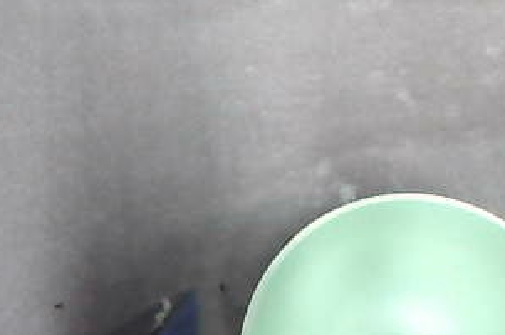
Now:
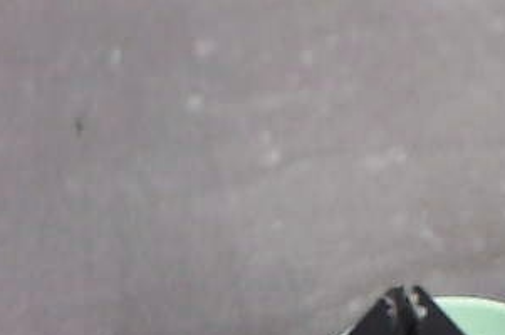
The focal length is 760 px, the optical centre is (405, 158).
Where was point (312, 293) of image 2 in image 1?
[281, 150]
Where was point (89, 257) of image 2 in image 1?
[50, 86]
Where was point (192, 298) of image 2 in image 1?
[158, 143]
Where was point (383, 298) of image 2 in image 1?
on the gripper
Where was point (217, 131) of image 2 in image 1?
out of view
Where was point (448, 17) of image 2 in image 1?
out of view
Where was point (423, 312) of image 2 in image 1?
on the gripper
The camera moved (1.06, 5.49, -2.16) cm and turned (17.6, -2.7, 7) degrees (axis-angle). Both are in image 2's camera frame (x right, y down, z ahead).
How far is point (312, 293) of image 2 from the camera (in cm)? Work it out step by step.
In image 1: (281, 150)
Lens distortion: small
Without the rotation = (281, 150) rotated by (-17.6, 2.7, -7) degrees = (327, 403)
Shift in y = 403 - 293 = 110 px
Pixels from centre = 403 - 158 = 245 px
Depth = (focal length * move down - pixels from centre * move ahead) / shift = (760 * 5.49 - 245 * (-2.16)) / 110 = (4172.4 - (-529.2)) / 110 = 4701.6 / 110 = 42.7 cm
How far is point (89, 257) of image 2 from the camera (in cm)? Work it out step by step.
In image 1: (50, 86)
Lens distortion: small
Without the rotation = (50, 86) rotated by (-17.6, 2.7, -7) degrees = (92, 363)
Shift in y = 363 - 257 = 106 px
Pixels from centre = 363 - 158 = 205 px
Depth = (focal length * move down - pixels from centre * move ahead) / shift = (760 * 5.49 - 205 * (-2.16)) / 106 = (4172.4 - (-442.8)) / 106 = 4615.2 / 106 = 43.5 cm
